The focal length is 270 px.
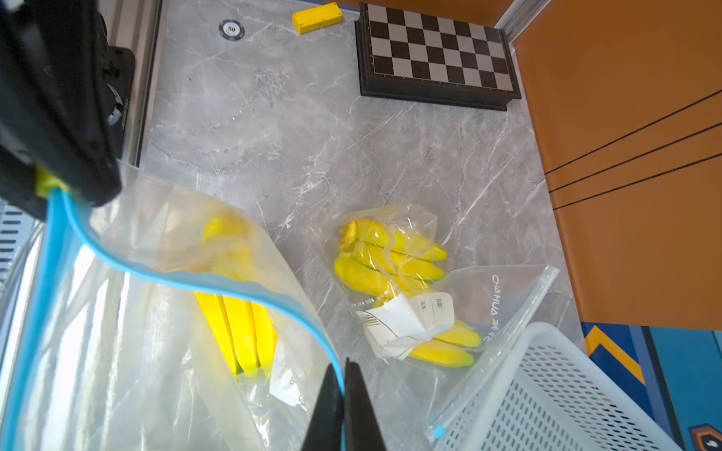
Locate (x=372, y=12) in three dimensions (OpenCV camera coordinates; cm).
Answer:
(1.9, -36.1, 49.3)

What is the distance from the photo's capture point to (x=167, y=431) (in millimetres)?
300

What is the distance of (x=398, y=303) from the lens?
10.60 inches

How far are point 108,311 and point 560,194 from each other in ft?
2.506

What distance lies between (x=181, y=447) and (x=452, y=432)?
0.322m

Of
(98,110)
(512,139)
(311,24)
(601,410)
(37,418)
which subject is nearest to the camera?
(98,110)

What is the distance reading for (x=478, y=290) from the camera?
31.2cm

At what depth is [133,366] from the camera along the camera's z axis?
0.305m

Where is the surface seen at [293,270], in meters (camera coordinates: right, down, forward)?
(-0.098, 0.060, 0.383)

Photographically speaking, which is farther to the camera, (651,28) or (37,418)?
(651,28)

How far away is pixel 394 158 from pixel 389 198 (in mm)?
71

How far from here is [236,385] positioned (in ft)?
1.079

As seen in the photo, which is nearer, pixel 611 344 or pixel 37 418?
pixel 37 418

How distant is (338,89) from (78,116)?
1.479ft

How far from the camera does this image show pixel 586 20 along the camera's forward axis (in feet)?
1.700

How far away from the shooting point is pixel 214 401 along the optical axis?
1.049 ft

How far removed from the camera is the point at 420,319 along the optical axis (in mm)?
273
